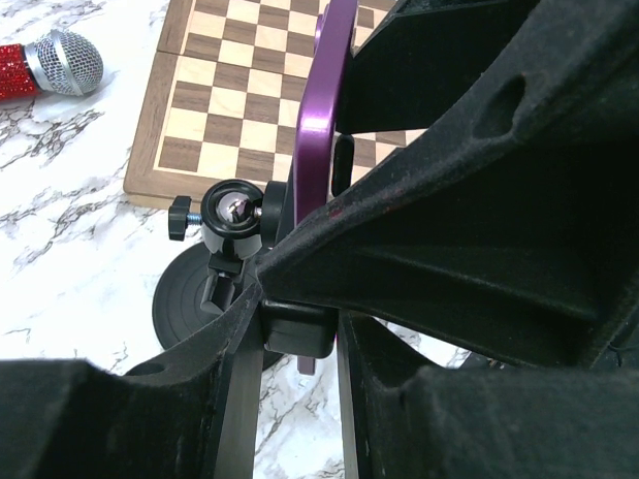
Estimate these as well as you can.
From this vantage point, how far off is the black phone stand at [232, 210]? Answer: 6.2in
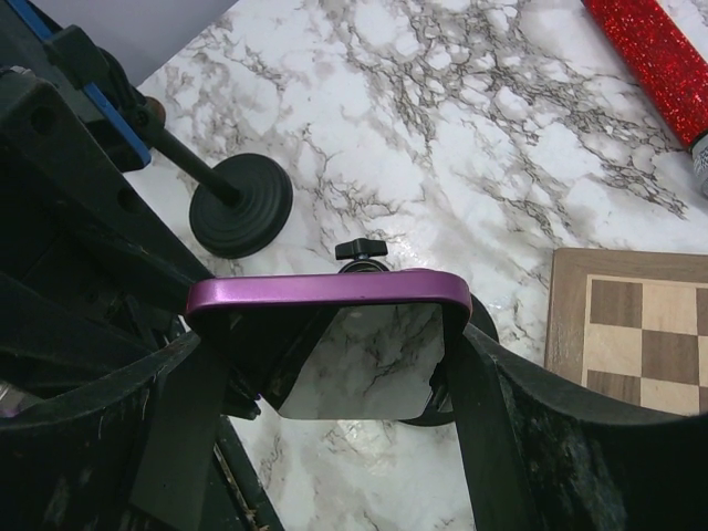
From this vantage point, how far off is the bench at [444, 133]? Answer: 15.7in
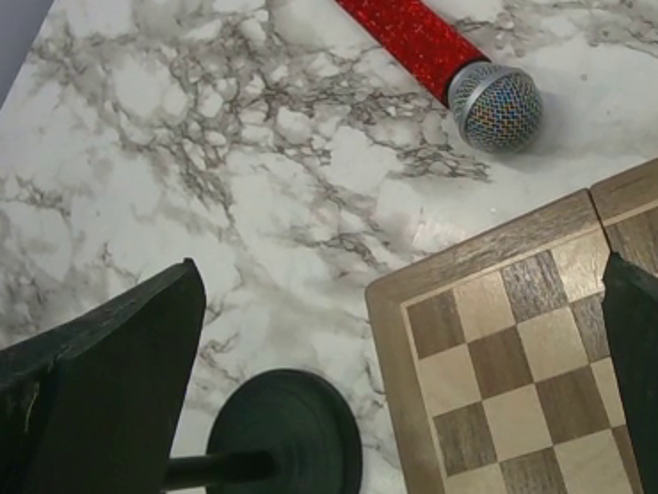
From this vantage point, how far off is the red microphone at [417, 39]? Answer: 16.2in
